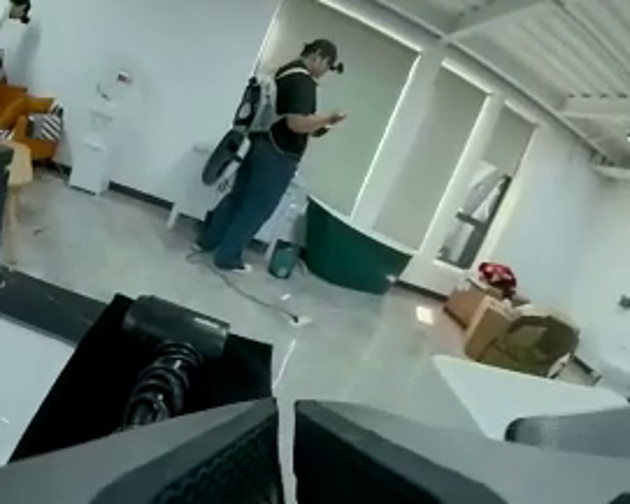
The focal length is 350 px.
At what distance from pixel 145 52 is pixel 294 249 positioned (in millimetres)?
2412

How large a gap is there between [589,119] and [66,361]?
17.398 ft

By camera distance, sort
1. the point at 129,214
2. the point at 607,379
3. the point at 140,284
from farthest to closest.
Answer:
the point at 607,379 → the point at 129,214 → the point at 140,284

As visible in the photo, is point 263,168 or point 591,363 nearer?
point 263,168

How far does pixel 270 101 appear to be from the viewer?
216.9 centimetres

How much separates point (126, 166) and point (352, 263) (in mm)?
2477

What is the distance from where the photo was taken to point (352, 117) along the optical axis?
366.7 centimetres

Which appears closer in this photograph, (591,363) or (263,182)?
(263,182)

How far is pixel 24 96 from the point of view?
7.776ft

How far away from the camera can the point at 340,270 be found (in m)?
3.465

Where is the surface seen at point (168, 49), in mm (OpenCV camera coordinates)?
(-1396, -1951, 2907)

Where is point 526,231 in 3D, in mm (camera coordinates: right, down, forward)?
(2895, -264, 4438)

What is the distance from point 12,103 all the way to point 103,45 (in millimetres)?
1026

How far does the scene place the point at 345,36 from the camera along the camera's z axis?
3.342 m

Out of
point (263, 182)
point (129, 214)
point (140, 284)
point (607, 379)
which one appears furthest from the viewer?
point (607, 379)

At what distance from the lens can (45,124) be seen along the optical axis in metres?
2.608

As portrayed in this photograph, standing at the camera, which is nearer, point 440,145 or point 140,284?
point 140,284

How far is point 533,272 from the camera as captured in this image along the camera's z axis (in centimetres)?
465.1

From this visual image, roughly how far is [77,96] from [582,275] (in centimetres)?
670.9

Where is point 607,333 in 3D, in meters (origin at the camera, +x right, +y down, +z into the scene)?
(3.890, 1.110, 3.915)

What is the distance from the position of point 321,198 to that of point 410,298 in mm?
1558

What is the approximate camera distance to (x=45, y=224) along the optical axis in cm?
207.4

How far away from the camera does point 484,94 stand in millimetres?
3882
